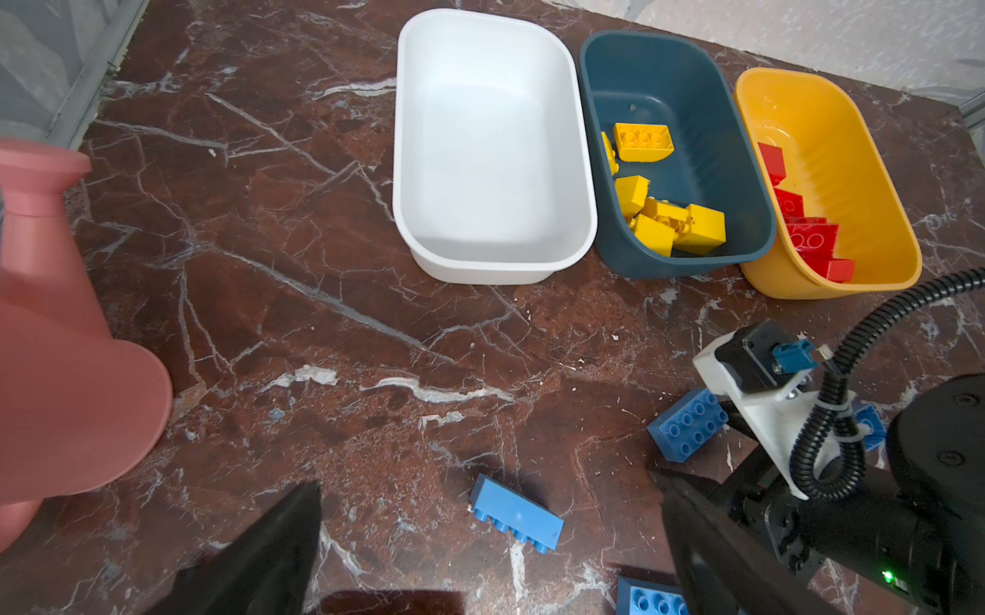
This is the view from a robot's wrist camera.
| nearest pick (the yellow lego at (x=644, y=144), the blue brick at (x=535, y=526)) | blue brick |
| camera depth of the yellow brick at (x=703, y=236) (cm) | 34 |
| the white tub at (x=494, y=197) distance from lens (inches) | 14 |
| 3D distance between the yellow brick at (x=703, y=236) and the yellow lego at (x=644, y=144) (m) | 0.11 |
